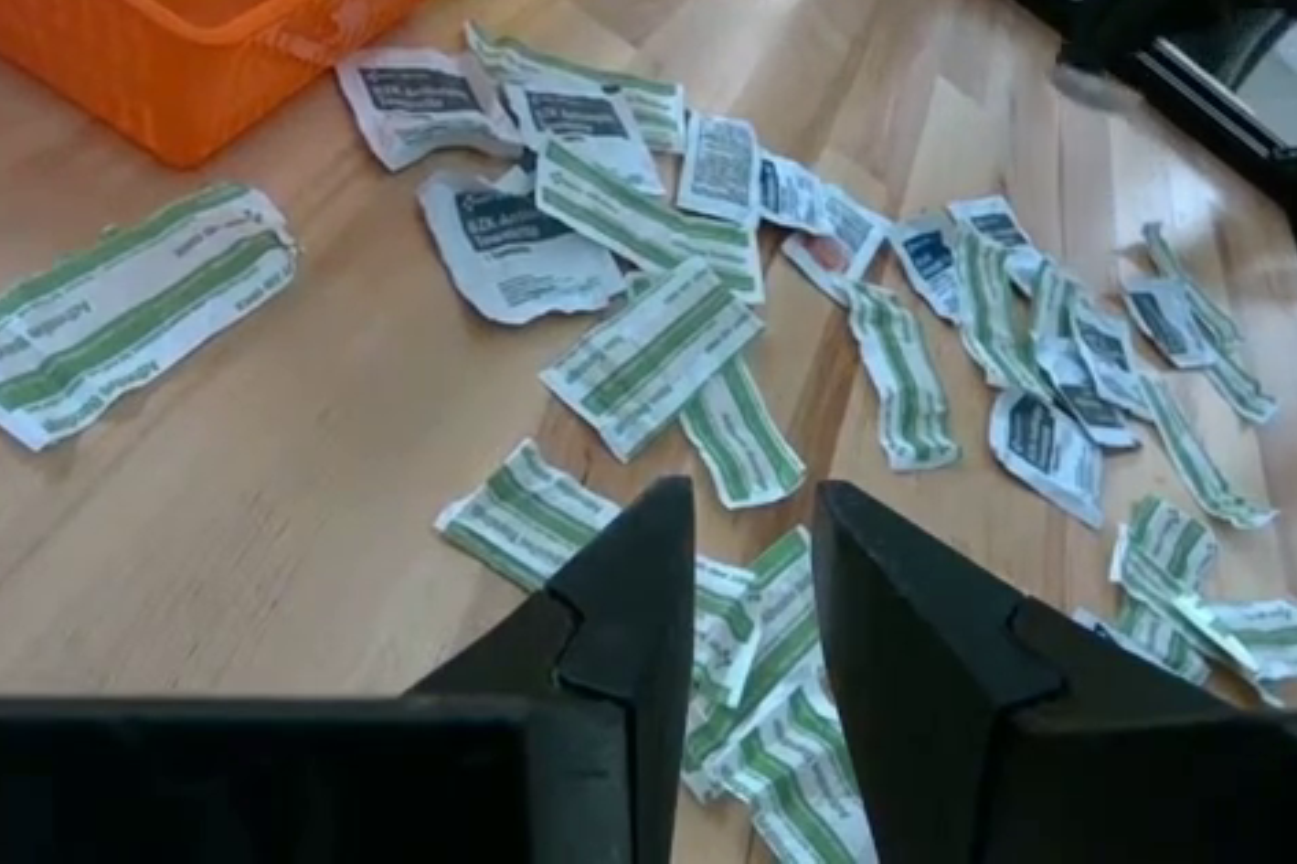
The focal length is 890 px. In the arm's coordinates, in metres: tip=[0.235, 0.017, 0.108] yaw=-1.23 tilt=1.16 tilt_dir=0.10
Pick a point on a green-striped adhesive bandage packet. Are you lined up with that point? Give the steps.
Green-striped adhesive bandage packet: pixel (42, 355)
Spot straight below the gripper: (459, 795)
Offset right in the image ~ -0.109 m
Offset up in the image ~ 0.074 m
Image right, in the arm's axes = (cos(yaw), sin(yaw)) = (cos(-1.23), sin(-1.23)) = (0.334, -0.942)
Image up, in the arm's axes = (-sin(yaw), cos(yaw)) = (0.942, 0.334)
Move = offset right * image right + offset up * image up = -0.109 * (0.334, -0.942) + 0.074 * (0.942, 0.334) = (0.033, 0.127) m
Target = tip + move = (0.235, 0.017) + (0.033, 0.127) = (0.268, 0.144) m
Length of the move = sqrt(0.033**2 + 0.127**2) = 0.131 m
Lined up (within 0.02 m)? 0.131 >= 0.02, so no
